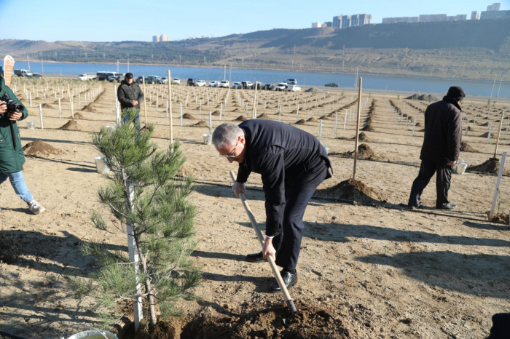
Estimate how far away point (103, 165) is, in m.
5.70
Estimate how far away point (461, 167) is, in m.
6.98
